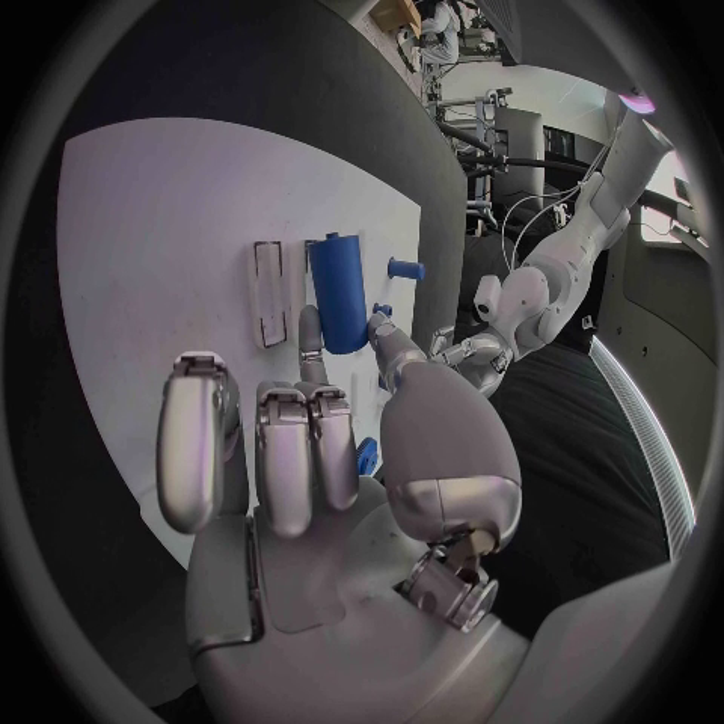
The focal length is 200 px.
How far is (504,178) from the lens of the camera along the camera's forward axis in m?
0.95

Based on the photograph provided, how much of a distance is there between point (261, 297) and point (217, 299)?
28 mm

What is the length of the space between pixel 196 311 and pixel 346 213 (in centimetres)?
13.9

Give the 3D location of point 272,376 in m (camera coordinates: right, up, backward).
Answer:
(-0.065, -0.009, -0.149)

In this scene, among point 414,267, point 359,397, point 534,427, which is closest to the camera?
point 414,267

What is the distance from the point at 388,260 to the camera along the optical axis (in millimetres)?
233

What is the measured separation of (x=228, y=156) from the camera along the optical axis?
82 mm

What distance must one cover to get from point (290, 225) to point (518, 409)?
1.47 metres

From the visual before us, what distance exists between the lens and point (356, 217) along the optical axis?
0.588ft

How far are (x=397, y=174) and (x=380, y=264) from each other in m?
0.11

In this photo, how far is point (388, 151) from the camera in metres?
0.20

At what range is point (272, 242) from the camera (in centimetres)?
11.1

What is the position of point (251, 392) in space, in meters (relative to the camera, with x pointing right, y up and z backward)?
(-0.077, -0.019, -0.137)

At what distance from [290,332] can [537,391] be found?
1.77m

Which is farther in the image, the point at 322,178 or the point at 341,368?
the point at 341,368

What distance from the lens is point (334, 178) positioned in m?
0.15

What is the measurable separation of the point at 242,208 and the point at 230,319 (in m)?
0.06

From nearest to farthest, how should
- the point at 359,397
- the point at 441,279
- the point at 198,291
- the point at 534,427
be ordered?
1. the point at 198,291
2. the point at 359,397
3. the point at 441,279
4. the point at 534,427

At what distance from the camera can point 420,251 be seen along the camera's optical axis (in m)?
0.32

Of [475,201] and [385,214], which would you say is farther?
[475,201]

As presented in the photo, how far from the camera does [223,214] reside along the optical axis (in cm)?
9.3

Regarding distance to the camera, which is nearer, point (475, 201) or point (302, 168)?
point (302, 168)

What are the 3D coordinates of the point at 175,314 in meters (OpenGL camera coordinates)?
(-0.101, 0.021, -0.085)
